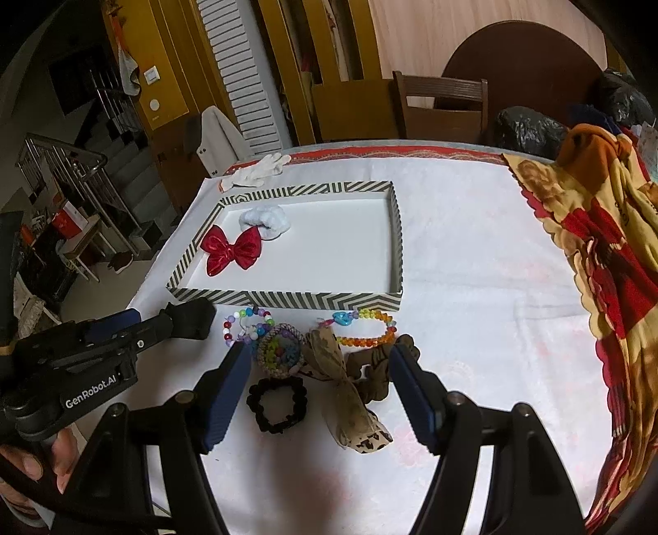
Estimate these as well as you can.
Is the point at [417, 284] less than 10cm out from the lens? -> no
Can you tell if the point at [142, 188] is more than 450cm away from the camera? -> no
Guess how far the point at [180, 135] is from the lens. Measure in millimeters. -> 891mm
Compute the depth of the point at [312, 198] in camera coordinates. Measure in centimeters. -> 42.8cm
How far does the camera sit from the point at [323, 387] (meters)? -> 0.238m
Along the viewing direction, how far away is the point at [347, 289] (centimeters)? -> 30.6cm
